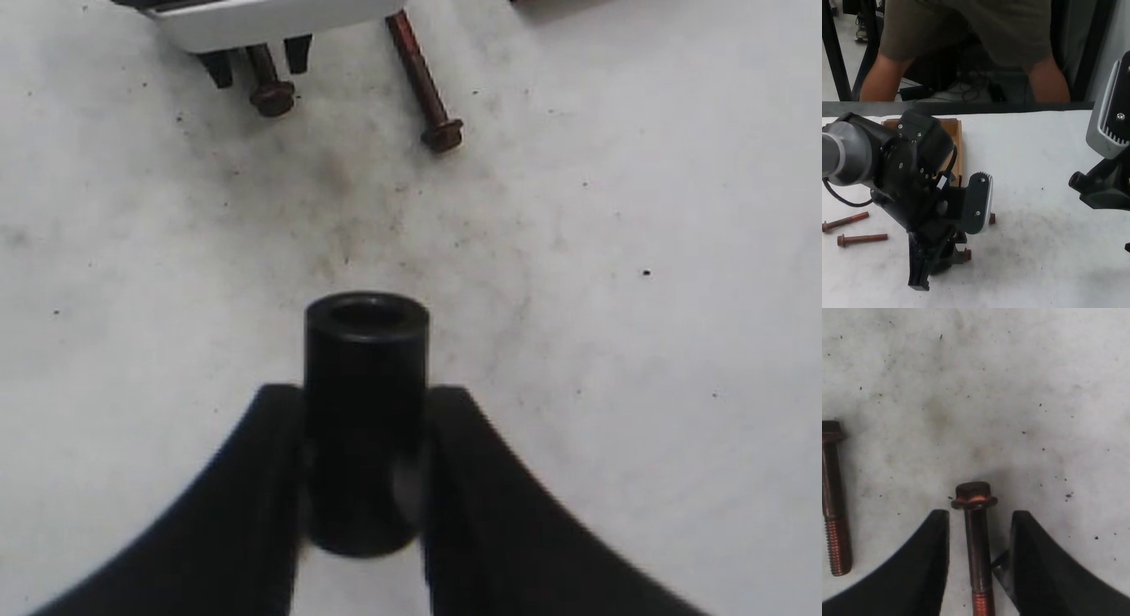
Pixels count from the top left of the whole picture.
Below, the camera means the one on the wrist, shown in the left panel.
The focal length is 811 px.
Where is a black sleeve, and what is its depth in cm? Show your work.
Position in the image: (364, 414)
Edges: (365, 291), (365, 558)
Apparent size = 558 - 291 = 267 px
True size ~ 3.6 cm
Distance = focal length * true size / apparent size = 811 * 3.6 / 267 = 10.9 cm
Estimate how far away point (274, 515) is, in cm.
8.6
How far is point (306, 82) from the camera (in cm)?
36.9
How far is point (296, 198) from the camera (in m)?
0.357
